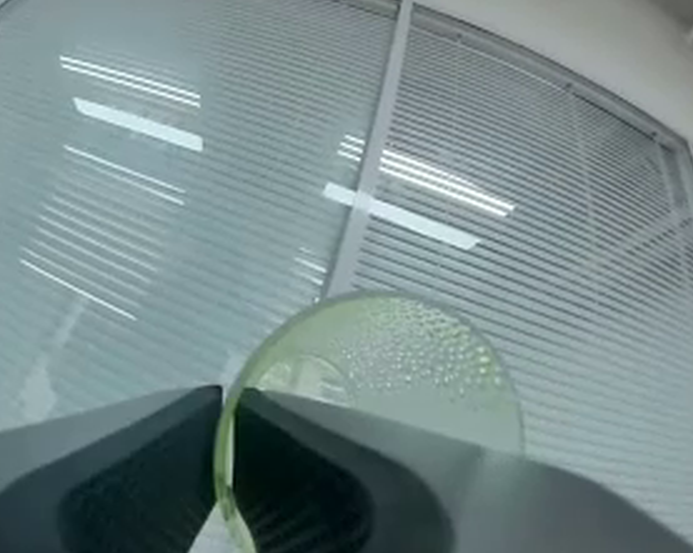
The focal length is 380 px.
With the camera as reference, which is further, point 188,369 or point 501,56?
point 501,56

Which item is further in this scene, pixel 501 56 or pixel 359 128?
pixel 501 56

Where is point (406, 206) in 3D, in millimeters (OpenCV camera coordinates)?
(116, -130, 727)

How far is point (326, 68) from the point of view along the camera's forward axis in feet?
2.58

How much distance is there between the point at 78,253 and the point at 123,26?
0.61m

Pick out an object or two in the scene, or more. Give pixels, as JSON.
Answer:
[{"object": "green cup", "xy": [404, 364]}]

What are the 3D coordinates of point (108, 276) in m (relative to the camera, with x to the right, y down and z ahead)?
(-0.382, 0.011, 0.537)

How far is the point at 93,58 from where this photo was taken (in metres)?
0.64

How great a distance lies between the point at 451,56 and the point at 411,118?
0.964ft

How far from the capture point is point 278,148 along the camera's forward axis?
690 mm

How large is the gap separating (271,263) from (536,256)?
21.07 inches

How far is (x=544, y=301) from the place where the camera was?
2.468 ft

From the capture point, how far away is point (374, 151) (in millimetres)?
731

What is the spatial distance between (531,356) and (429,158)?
16.81 inches

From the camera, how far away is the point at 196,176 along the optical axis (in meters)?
0.63

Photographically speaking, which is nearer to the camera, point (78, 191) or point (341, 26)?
point (78, 191)

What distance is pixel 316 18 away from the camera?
0.84 m

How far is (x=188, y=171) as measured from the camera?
2.059ft
